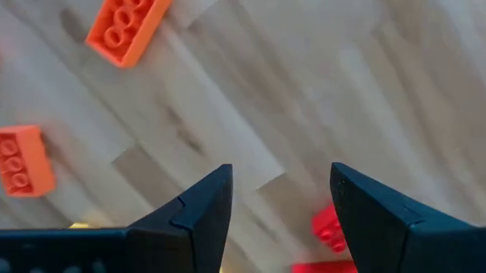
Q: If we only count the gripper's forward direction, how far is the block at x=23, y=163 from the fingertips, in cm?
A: Roughly 10.8 cm.
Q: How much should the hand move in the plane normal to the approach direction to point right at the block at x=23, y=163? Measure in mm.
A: It's 221 mm to the left and 54 mm down.
